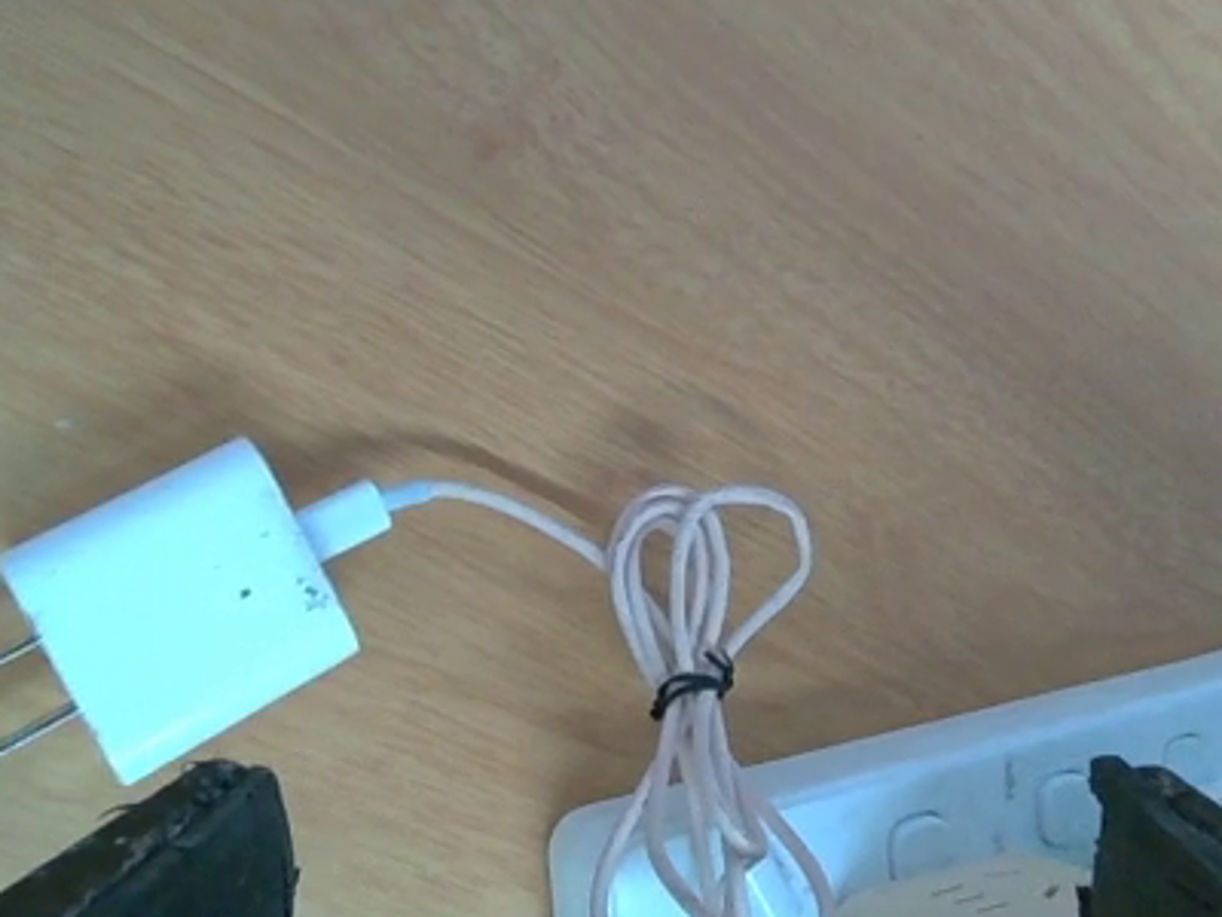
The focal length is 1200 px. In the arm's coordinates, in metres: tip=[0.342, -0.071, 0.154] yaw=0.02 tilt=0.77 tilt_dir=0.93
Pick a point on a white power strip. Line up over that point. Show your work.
White power strip: pixel (985, 784)
Spot straight below the gripper: (313, 690)
Offset right in the image: about 0.142 m
Offset up in the image: about -0.024 m
Image right, in the arm's axes = (cos(yaw), sin(yaw)) = (cos(0.02), sin(0.02)) = (1.000, 0.020)
Image up, in the arm's axes = (-sin(yaw), cos(yaw)) = (-0.020, 1.000)
Move = offset right * image right + offset up * image up = 0.142 * (1.000, 0.020) + (-0.024) * (-0.020, 1.000) = (0.142, -0.021) m
Goal = tip + move = (0.342, -0.071) + (0.142, -0.021) = (0.484, -0.092) m
Distance to move = sqrt(0.142^2 + (-0.021)^2) = 0.144 m
Lined up before the move (within 0.02 m)? 0.144 >= 0.02, so no
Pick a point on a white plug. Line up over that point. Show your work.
White plug: pixel (178, 603)
Spot straight below the gripper: (313, 690)
Offset right in the image: about -0.023 m
Offset up in the image: about 0.014 m
Image right, in the arm's axes = (cos(yaw), sin(yaw)) = (cos(0.02), sin(0.02)) = (1.000, 0.020)
Image up, in the arm's axes = (-sin(yaw), cos(yaw)) = (-0.020, 1.000)
Move = offset right * image right + offset up * image up = -0.023 * (1.000, 0.020) + 0.014 * (-0.020, 1.000) = (-0.023, 0.014) m
Goal = tip + move = (0.342, -0.071) + (-0.023, 0.014) = (0.319, -0.057) m
Distance to move = sqrt((-0.023)^2 + 0.014^2) = 0.027 m
Lined up before the move (within 0.02 m)? 0.027 >= 0.02, so no
